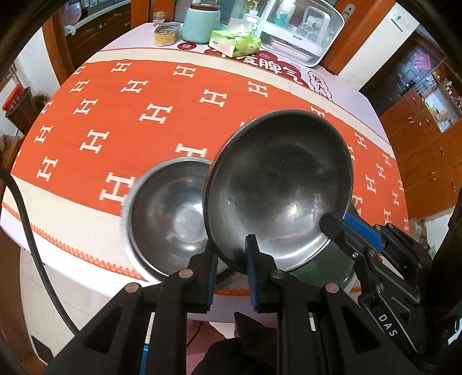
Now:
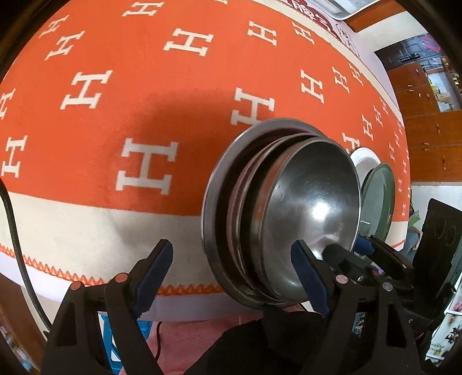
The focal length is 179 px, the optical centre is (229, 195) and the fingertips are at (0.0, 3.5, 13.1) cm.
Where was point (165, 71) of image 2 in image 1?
[137, 135]
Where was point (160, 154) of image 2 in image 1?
[124, 183]
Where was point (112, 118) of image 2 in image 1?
[105, 161]
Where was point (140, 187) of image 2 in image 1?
[111, 200]
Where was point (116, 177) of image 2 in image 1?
[100, 192]
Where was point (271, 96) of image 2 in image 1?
[205, 146]
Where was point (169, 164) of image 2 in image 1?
[128, 188]
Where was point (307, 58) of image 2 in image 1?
[252, 111]
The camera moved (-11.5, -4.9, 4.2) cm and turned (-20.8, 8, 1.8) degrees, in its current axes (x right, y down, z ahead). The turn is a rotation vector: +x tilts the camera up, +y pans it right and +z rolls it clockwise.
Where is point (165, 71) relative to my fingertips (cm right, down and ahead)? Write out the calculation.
Match in image 1: (137, 135)
Lens distortion: too large to triangulate
Depth ≈ 12.4 cm
Right of the camera ≈ -5.7 cm
Down from the camera ≈ -11.1 cm
From the fingertips = (right, down, depth) - fingertips = (-5.7, -11.1, 12.4) - (0.0, 3.5, 13.1) = (-5.7, -14.6, -0.7) cm
Is that point where the fingertips would close? no
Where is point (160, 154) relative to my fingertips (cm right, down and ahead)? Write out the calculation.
Match in image 1: (124, 183)
Lens distortion: too large to triangulate
Depth ≈ 12.7 cm
Right of the camera ≈ -5.3 cm
Down from the camera ≈ -3.1 cm
From the fingertips = (right, down, depth) - fingertips = (-5.3, -3.1, 12.7) - (0.0, 3.5, 13.1) = (-5.3, -6.6, -0.4) cm
Is that point where the fingertips would close? no
